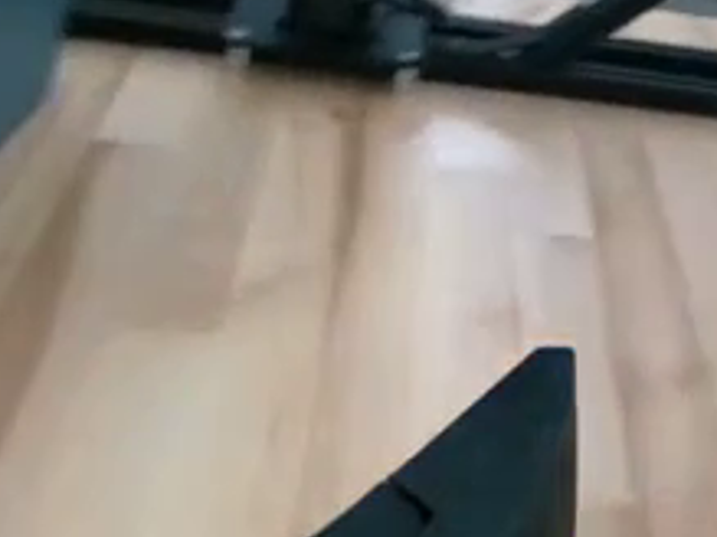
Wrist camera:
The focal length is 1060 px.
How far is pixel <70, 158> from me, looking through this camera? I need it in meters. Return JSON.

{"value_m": 0.606}

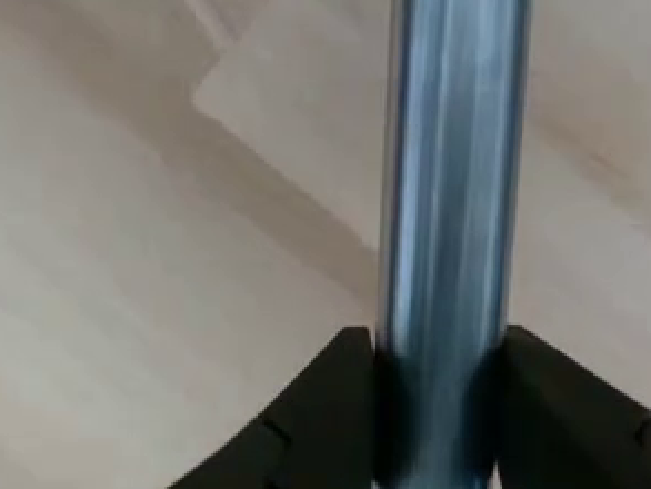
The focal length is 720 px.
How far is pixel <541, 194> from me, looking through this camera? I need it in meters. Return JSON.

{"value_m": 0.170}

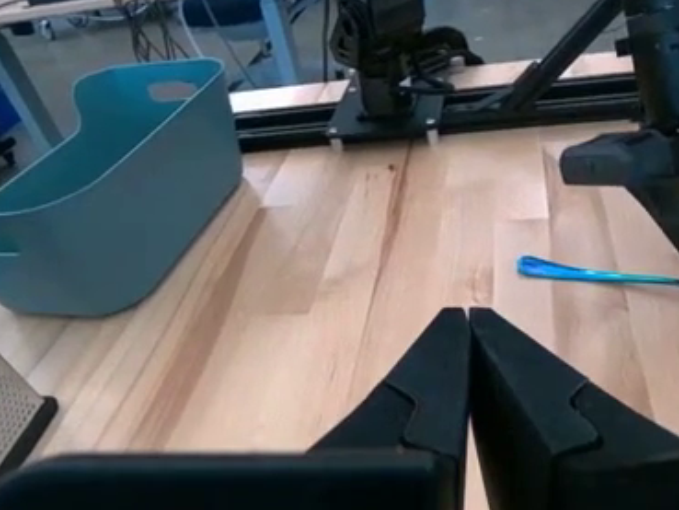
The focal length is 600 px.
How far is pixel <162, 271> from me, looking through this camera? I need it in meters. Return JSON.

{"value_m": 0.536}

